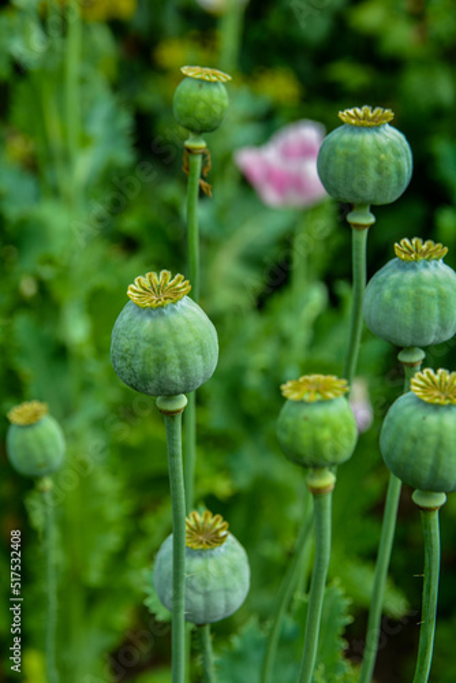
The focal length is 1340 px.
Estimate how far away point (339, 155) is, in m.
0.614
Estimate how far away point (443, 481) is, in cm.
54.2
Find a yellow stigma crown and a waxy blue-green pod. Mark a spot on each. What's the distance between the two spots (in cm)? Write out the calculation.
Yellow stigma crown: pixel (314, 388), depth ~ 54.7 cm
Waxy blue-green pod: pixel (163, 338), depth ~ 53.2 cm
Offset in the image plane ~ 6.5 cm
Depth offset = 54.7 - 53.2 = 1.5 cm
Straight-line distance = sqrt(offset in the image plane**2 + depth offset**2) = sqrt(6.5**2 + 1.5**2) = 6.7 cm
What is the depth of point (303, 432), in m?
0.541
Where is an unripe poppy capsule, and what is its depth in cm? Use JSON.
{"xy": [206, 570], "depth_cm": 61.7}
